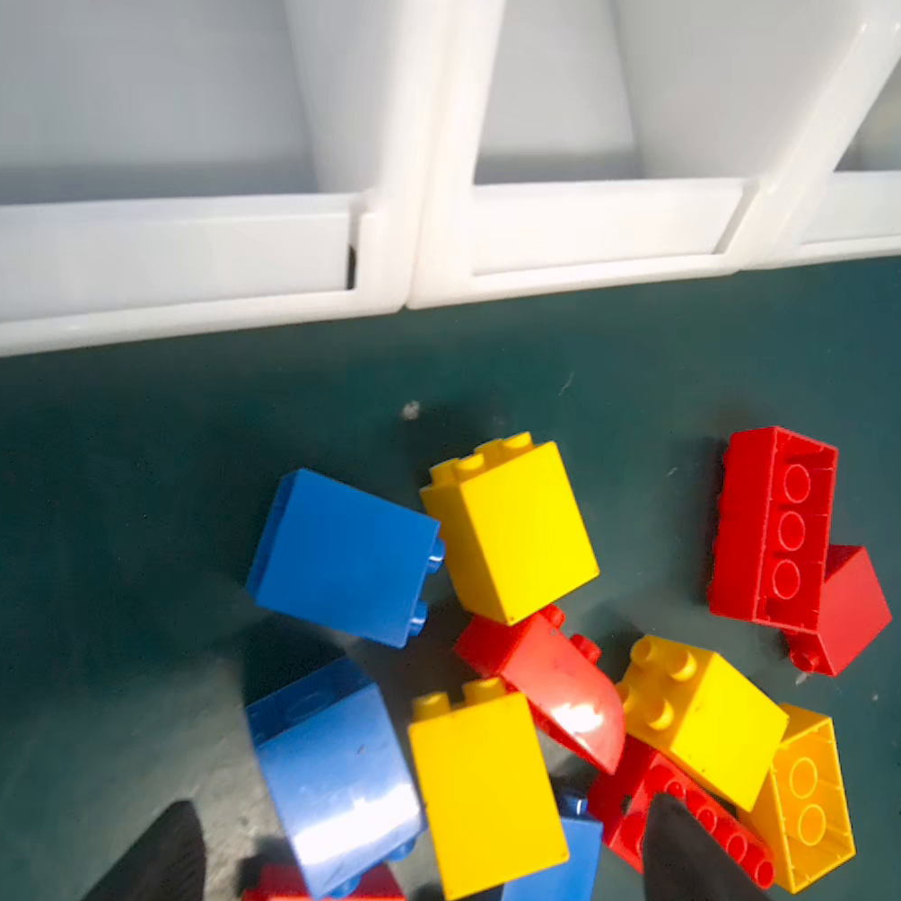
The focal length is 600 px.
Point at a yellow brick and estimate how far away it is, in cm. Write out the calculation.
Position in the image: (485, 796)
Endpoints: (424, 802), (546, 768)
Apparent size = sqrt((546 - 424)**2 + (802 - 768)**2) = 127 px
Real size ~ 3.2 cm
Depth = focal length * real size / apparent size = 600 * 3.2 / 127 = 15.1 cm
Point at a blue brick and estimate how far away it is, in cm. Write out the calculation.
Position in the image: (335, 769)
Endpoints: (274, 803), (404, 752)
Apparent size = sqrt((404 - 274)**2 + (803 - 752)**2) = 140 px
Real size ~ 3.2 cm
Depth = focal length * real size / apparent size = 600 * 3.2 / 140 = 13.7 cm
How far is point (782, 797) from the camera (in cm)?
20.7
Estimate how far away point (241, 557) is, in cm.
16.8
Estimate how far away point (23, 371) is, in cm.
15.1
